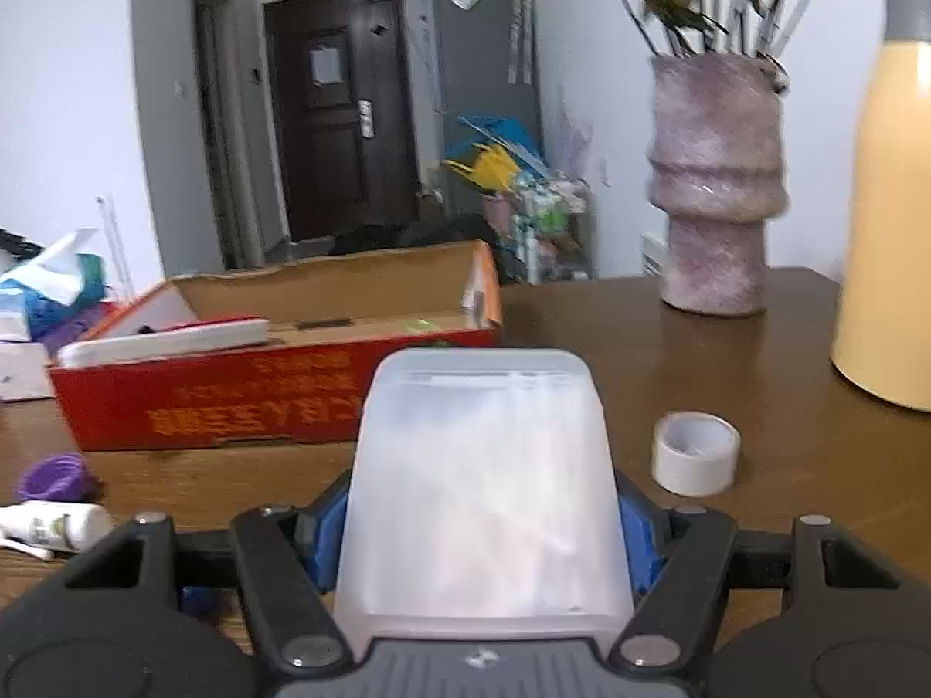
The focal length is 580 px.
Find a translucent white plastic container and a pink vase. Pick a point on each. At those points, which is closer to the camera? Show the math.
Translucent white plastic container: pixel (484, 512), depth ≈ 11.0 cm
Pink vase: pixel (715, 157), depth ≈ 43.8 cm
Depths: 11.0 < 43.8
Closer to the camera: translucent white plastic container
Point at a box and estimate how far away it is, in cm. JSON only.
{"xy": [338, 313], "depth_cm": 55.3}
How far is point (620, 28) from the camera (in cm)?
142.1
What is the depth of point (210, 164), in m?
3.302
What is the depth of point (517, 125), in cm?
253.4
